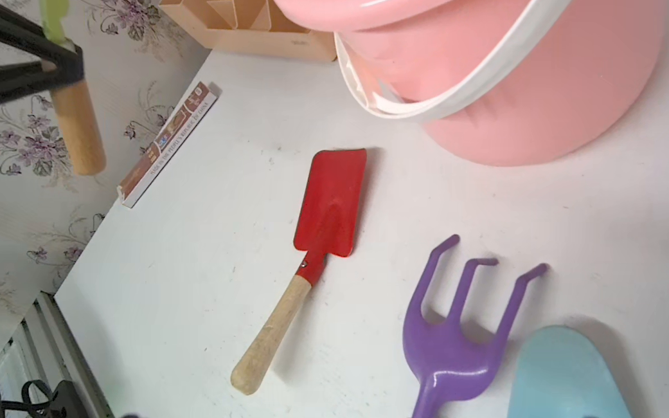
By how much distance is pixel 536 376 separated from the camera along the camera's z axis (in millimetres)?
234

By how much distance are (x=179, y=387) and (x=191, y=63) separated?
511 mm

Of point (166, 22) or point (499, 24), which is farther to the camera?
point (166, 22)

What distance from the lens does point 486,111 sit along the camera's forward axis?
24.0 centimetres

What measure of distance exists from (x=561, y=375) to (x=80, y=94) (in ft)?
1.089

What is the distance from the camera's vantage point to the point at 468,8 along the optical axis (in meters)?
0.166

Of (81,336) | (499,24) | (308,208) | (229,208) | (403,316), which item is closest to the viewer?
(499,24)

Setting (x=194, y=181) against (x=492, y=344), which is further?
(x=194, y=181)

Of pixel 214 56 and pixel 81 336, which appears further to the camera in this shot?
pixel 214 56

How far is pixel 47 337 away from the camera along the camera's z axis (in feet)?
1.963

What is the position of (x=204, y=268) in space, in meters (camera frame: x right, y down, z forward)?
(-0.136, 0.058, 0.465)

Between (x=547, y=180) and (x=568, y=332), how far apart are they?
0.101 meters

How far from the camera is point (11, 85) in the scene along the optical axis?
0.844 ft

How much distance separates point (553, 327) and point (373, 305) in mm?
130

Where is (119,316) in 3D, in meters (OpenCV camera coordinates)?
(-0.252, 0.117, 0.521)

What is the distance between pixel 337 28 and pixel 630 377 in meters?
0.219

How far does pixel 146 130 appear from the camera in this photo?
71.4 cm

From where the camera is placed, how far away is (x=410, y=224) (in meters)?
0.339

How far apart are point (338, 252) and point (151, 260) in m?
0.279

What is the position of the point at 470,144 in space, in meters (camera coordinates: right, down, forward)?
(0.092, -0.041, 0.287)

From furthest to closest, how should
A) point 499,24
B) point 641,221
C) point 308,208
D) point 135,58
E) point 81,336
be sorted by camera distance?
1. point 135,58
2. point 81,336
3. point 308,208
4. point 641,221
5. point 499,24

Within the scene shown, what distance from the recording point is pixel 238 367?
0.318 metres

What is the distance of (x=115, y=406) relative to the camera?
0.456 m
